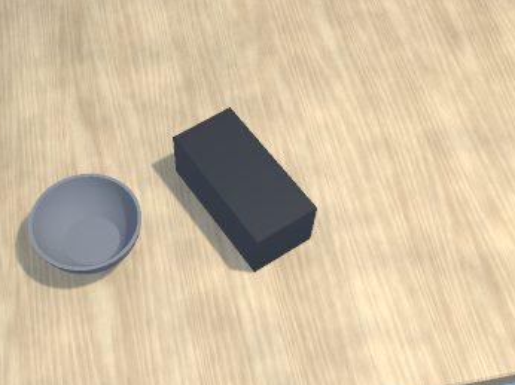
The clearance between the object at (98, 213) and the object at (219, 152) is 5 cm.
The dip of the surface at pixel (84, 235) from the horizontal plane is 0 deg.
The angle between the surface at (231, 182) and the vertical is 90 deg.
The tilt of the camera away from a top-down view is 33 deg.
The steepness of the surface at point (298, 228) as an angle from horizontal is 89 deg.
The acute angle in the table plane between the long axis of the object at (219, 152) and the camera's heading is 39 deg.
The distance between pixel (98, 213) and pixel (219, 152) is 12 cm.
